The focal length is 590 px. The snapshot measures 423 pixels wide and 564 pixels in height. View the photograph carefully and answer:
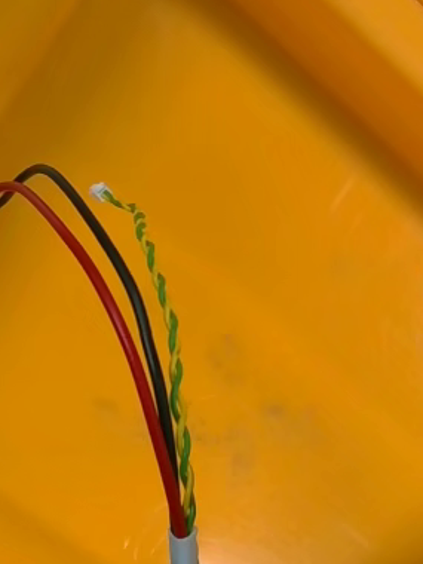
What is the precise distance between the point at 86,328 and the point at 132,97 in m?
0.095

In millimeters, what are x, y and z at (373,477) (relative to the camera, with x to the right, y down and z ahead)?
(74, 89, 262)

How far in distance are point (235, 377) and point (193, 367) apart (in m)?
0.019

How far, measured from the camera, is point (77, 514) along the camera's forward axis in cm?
26.8

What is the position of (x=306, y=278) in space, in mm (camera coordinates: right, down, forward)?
(39, -1, 242)

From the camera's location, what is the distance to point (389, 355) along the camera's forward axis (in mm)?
249

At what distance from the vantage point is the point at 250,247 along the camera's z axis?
24.0 cm

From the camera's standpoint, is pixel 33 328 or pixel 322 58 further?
pixel 33 328

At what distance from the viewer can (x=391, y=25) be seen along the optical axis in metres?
0.162

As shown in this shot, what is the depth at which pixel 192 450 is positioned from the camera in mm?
260

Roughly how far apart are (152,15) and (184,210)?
71 millimetres

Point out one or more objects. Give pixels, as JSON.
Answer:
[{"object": "cable", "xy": [150, 349]}]

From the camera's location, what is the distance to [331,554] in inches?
10.70

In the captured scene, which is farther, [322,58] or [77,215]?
[77,215]

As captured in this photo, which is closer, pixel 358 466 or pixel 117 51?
pixel 117 51

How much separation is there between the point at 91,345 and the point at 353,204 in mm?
123

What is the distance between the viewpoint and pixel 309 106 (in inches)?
9.00

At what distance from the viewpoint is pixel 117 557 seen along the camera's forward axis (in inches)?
10.76
